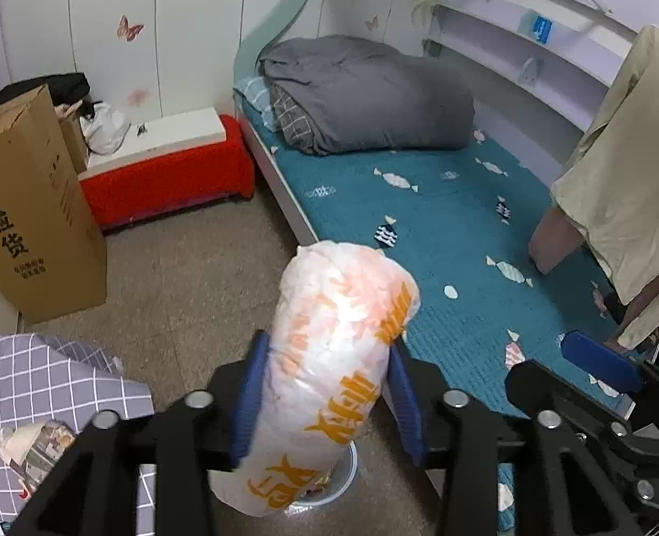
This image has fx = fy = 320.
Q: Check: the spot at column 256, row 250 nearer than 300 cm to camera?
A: Yep
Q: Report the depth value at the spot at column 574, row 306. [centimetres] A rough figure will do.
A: 84 cm
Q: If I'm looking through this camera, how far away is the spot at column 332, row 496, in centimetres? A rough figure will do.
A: 62 cm
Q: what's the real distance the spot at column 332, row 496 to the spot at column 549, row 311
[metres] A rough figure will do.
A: 0.80 m
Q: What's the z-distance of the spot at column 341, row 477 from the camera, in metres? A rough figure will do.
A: 0.71 m
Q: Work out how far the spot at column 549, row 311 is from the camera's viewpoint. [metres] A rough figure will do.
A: 0.82 m
